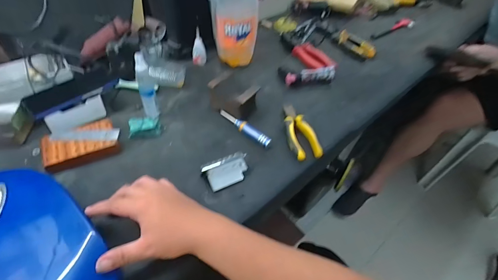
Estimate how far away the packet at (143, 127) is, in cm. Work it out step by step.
Edges: (129, 128), (161, 126)
Actual span across the line of sight ≈ 6.5 cm
Span in the image = √((161 − 129)² + (128 − 126)²) = 32 px
Focal length ≈ 280 px
Distance = focal length × actual span / span in the image = 280 × 6.5 / 32 = 56.9 cm
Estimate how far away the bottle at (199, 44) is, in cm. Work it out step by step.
Edges: (197, 26), (197, 65)
Actual span across the line of sight ≈ 9.8 cm
Span in the image = 65 − 26 = 39 px
Distance = focal length × actual span / span in the image = 280 × 9.8 / 39 = 70.4 cm
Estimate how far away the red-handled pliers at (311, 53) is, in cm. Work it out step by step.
Edges: (281, 33), (334, 66)
Actual span across the line of sight ≈ 17.0 cm
Span in the image = √((334 − 281)² + (66 − 33)²) = 62 px
Distance = focal length × actual span / span in the image = 280 × 17.0 / 62 = 76.8 cm
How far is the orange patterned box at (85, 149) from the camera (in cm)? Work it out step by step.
Edges: (42, 162), (118, 140)
Actual span across the line of sight ≈ 14.6 cm
Span in the image = √((118 − 42)² + (162 − 140)²) = 79 px
Distance = focal length × actual span / span in the image = 280 × 14.6 / 79 = 51.7 cm
